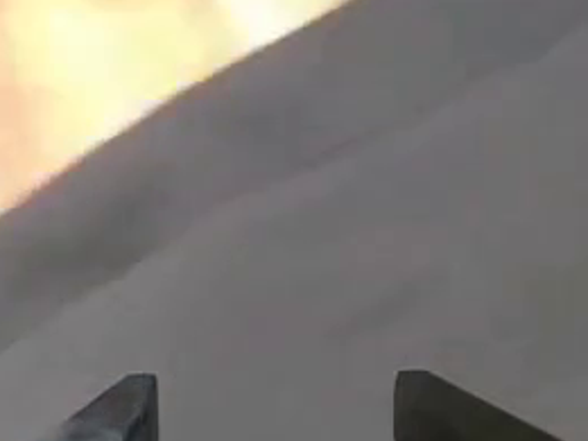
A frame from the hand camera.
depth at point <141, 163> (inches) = 11.9
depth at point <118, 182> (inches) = 11.8
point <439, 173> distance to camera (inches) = 10.3
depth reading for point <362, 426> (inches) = 9.0
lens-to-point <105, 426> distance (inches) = 3.3
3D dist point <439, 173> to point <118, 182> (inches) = 5.0
